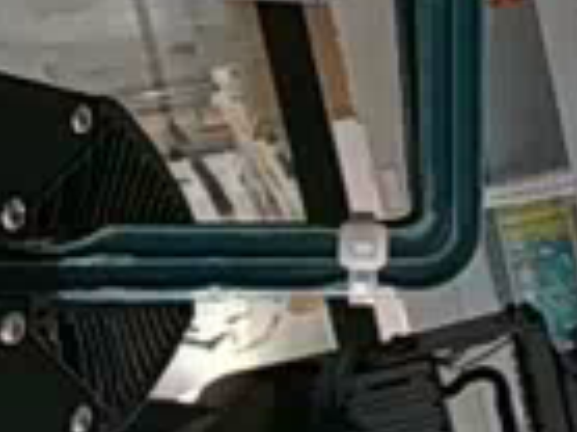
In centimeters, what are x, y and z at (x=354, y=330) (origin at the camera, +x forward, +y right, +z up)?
(80.0, 6.1, -10.1)

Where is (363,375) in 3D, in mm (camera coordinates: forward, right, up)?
(405, 34, -72)

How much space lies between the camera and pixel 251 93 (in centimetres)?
85.1

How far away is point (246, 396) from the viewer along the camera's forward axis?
451 mm

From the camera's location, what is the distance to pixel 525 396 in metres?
0.399

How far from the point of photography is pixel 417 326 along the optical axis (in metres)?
0.801

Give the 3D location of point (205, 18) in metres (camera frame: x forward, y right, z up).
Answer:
(0.856, -0.069, 0.177)

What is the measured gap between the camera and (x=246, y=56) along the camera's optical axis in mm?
850

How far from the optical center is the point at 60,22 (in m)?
0.889

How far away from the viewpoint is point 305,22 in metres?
0.819

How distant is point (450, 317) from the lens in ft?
2.581

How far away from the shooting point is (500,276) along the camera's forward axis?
72.9 centimetres
